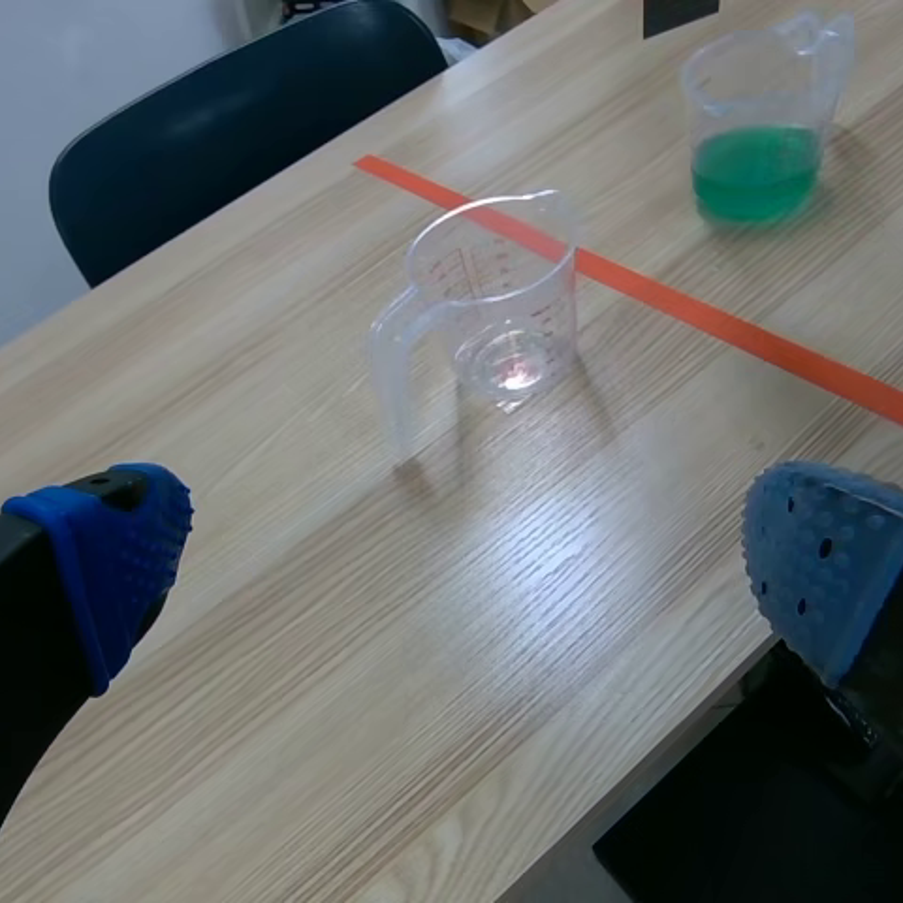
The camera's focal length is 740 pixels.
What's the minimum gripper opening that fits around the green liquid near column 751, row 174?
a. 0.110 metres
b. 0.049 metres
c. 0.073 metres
c.
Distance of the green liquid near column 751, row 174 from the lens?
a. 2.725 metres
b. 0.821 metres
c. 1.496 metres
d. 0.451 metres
d.
